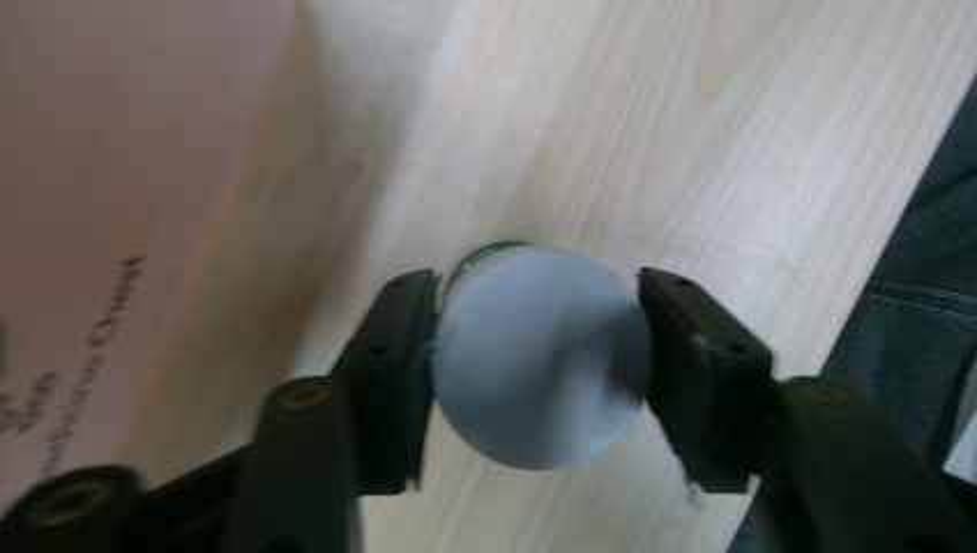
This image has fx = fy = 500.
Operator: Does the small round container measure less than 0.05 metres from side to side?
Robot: Yes.
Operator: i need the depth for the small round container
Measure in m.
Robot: 0.089 metres.
